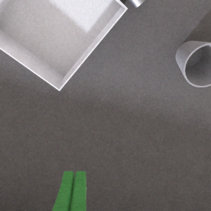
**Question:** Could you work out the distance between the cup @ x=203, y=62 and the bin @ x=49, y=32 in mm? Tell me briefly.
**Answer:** Just about 312 mm.

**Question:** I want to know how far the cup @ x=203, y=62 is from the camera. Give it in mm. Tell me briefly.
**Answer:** The camera is 422 mm from the cup @ x=203, y=62.

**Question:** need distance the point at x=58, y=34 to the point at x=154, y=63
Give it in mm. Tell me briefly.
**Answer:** My estimate is 204 mm.

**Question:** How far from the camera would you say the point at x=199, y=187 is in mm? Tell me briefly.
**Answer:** That's 630 mm.

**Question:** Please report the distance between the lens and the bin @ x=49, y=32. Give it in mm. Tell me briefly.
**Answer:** It's 395 mm away.

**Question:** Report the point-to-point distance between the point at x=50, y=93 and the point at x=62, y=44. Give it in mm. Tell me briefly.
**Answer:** ~115 mm

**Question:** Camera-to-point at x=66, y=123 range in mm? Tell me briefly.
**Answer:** Estimated at 501 mm.

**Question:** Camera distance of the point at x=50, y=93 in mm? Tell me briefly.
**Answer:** Maybe 461 mm.

